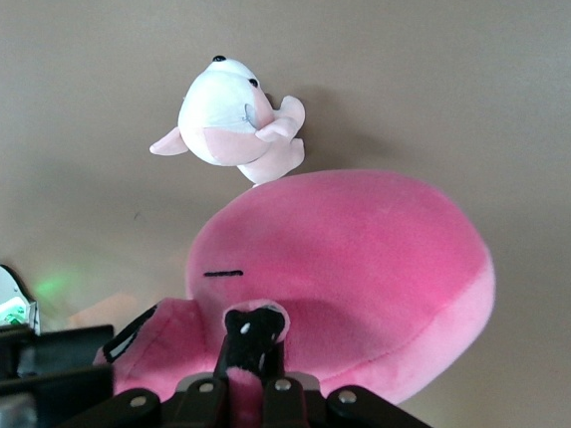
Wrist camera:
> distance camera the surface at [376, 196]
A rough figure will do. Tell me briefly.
Roughly 206 mm.
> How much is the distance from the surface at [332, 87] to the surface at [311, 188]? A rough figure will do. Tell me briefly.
Just about 323 mm.
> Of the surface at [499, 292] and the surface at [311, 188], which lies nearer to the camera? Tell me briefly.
the surface at [311, 188]
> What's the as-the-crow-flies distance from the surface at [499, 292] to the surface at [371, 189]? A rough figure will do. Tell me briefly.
It's about 366 mm.
